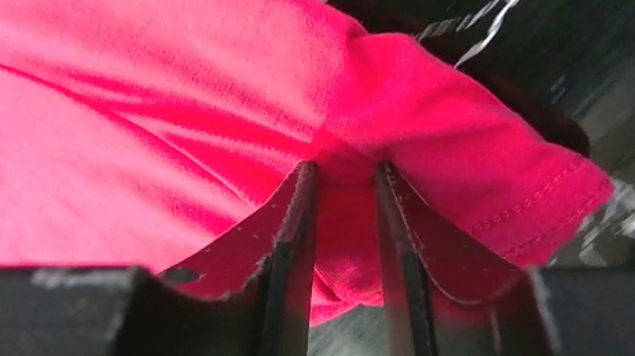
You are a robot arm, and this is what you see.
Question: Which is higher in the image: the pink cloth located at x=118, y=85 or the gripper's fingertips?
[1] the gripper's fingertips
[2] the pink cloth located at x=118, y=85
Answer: 2

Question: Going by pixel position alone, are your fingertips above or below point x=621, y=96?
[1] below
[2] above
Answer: 1

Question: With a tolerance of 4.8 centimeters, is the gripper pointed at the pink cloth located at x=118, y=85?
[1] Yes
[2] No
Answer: 2

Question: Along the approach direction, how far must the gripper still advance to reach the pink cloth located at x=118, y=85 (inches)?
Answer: 0.8 inches.

